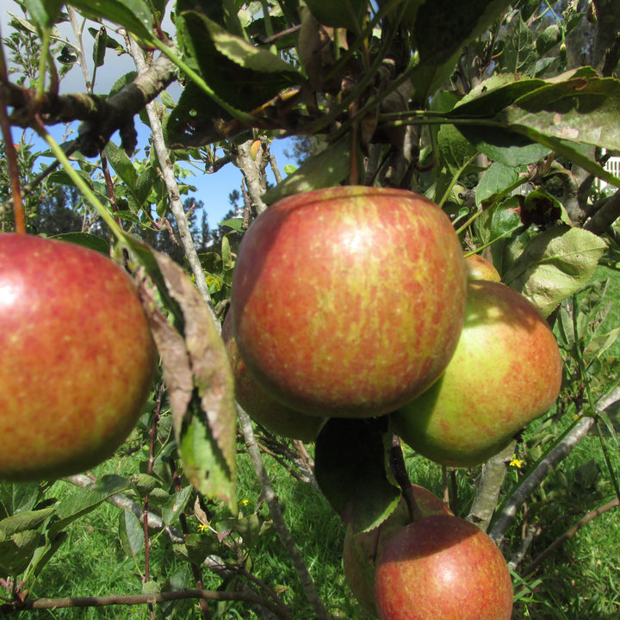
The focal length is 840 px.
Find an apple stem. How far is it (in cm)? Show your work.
Position in the image: (403, 478)
Edge pixels: (393, 436), (416, 520)
Size in the image = √((416 - 393)² + (520 - 436)²) = 87 px
Real size ≈ 3.6 cm
Depth = focal length · real size / size in the image = 840 · 3.6 / 87 = 34.8 cm
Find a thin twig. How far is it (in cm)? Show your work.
Position in the image: (171, 187)
Edge pixels: (127, 37), (218, 326)
Size in the image = √((218 - 127)² + (326 - 37)²) = 303 px
Real size ≈ 17.2 cm
Depth = focal length · real size / size in the image = 840 · 17.2 / 303 = 47.7 cm
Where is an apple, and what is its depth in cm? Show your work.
Position in the image: (348, 300)
Edge pixels: (251, 374), (449, 220)
Size in the image = √((449 - 251)² + (374 - 220)²) = 251 px
Real size ≈ 8.0 cm
Depth = focal length · real size / size in the image = 840 · 8.0 / 251 = 26.8 cm
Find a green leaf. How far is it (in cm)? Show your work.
Position in the image: (226, 73)
Edge pixels: (179, 39), (270, 99)
Size in the image = √((270 - 179)² + (99 - 39)²) = 109 px
Real size ≈ 3.6 cm
Depth = focal length · real size / size in the image = 840 · 3.6 / 109 = 27.7 cm
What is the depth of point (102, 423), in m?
0.255
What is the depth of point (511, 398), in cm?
31.5
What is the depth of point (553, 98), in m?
0.282
